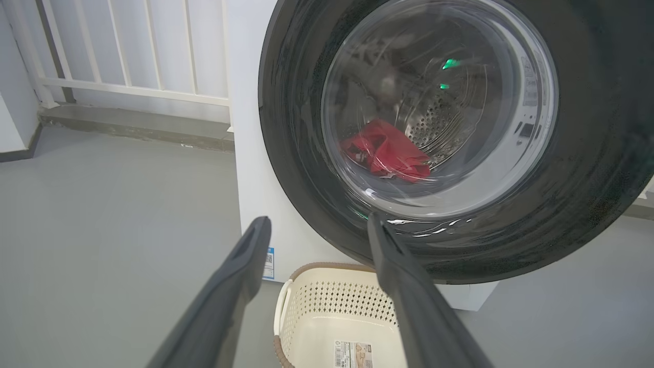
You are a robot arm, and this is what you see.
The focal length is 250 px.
From where this photo was taken, how far away is the spot at pixel x=402, y=207?
Options: 43 cm | 81 cm | 23 cm
=> 43 cm
Quick check: how far is the spot at pixel x=402, y=207 from the spot at pixel x=419, y=178?
Options: 7 cm | 33 cm | 15 cm | 3 cm
=> 7 cm
Check whether the distance from the camera to the spot at pixel x=340, y=157 is below 70 cm.
Options: No | Yes
=> Yes
Give me the direct distance from the spot at pixel x=591, y=312 to the spot at pixel x=175, y=130.
Options: 47 cm | 103 cm | 153 cm | 69 cm
=> 153 cm
Of the spot at pixel x=103, y=66 and the spot at pixel x=419, y=178, which one is farther from the camera?
Options: the spot at pixel x=419, y=178 | the spot at pixel x=103, y=66
=> the spot at pixel x=103, y=66
Tell me the distance from the viewpoint to the spot at pixel x=591, y=312.
Options: 60 cm | 19 cm | 106 cm | 34 cm
=> 60 cm
How far is it from the spot at pixel x=103, y=66 over to the spot at pixel x=154, y=106?
Options: 56 cm | 84 cm | 25 cm | 37 cm
=> 25 cm
